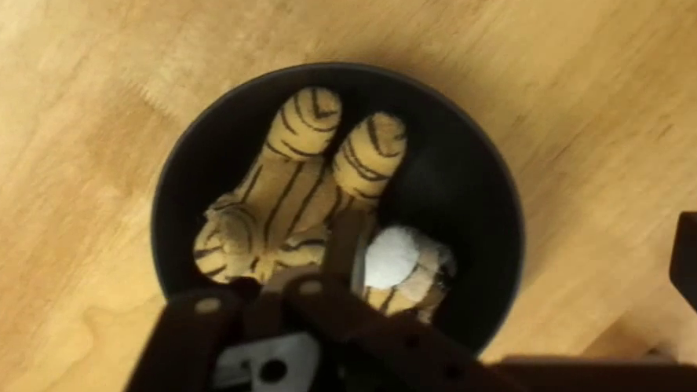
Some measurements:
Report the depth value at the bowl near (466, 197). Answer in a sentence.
It's roughly 28.6 cm from the lens.
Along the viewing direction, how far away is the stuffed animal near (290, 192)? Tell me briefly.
About 27.0 cm from the camera.
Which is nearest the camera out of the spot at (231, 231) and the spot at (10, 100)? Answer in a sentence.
Pretty sure it's the spot at (231, 231).
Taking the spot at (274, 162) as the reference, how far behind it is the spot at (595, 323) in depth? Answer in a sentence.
The gap is 6.1 cm.
